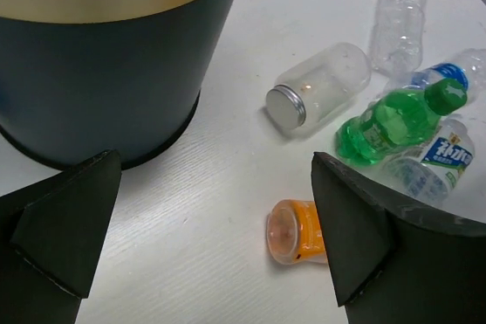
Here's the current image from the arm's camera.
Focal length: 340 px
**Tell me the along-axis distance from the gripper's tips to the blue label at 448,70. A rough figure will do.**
~265 millimetres

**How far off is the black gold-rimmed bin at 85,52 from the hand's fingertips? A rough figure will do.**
~84 millimetres

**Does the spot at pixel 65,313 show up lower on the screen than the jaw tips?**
Yes

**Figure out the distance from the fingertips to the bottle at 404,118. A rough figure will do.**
~263 millimetres

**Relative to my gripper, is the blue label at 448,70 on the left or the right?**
Right

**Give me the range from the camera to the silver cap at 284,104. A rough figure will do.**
~388 millimetres

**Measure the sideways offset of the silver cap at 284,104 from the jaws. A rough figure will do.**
Right 69 millimetres

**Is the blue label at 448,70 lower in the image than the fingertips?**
No

